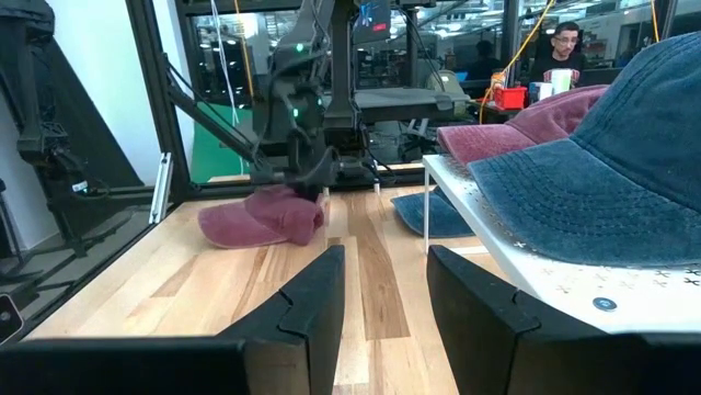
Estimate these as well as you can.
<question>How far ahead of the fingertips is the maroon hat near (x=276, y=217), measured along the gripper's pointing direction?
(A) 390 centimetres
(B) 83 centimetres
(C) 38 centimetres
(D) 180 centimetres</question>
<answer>(C) 38 centimetres</answer>
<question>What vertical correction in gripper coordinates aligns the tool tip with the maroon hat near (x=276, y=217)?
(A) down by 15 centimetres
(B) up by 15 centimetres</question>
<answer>(A) down by 15 centimetres</answer>
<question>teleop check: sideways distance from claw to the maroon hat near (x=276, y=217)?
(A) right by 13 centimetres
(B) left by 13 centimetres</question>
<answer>(B) left by 13 centimetres</answer>
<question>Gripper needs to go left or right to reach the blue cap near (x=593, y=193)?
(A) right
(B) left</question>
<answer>(A) right</answer>
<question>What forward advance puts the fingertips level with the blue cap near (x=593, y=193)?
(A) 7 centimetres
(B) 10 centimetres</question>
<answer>(B) 10 centimetres</answer>
